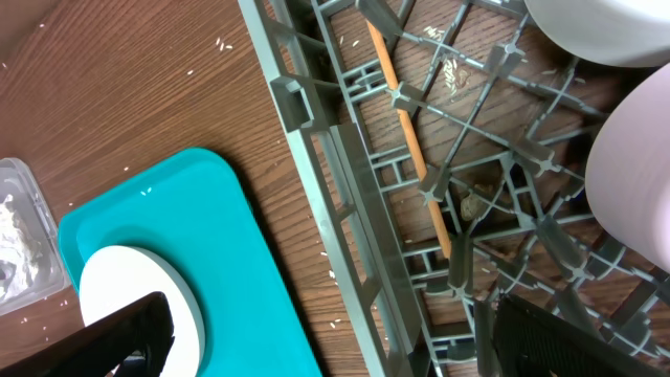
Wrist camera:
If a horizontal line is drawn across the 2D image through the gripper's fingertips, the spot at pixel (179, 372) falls below it.
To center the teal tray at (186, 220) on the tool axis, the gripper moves 15.5 centimeters to the left and 11.0 centimeters down.
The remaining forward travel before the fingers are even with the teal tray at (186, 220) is 23.8 centimeters.
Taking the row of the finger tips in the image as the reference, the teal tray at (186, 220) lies above it.
